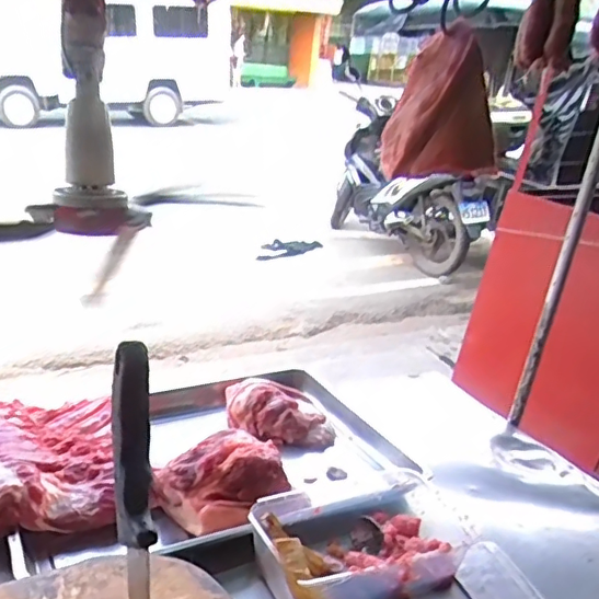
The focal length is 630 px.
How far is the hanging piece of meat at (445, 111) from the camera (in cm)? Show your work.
Edges: (456, 21), (456, 175)
Physical span ≈ 19.4 cm
Span in pixels = 175 − 21 = 154 px
Depth = focal length × physical span ÷ span in pixels = 630 × 19.4 ÷ 154 = 79.4 cm
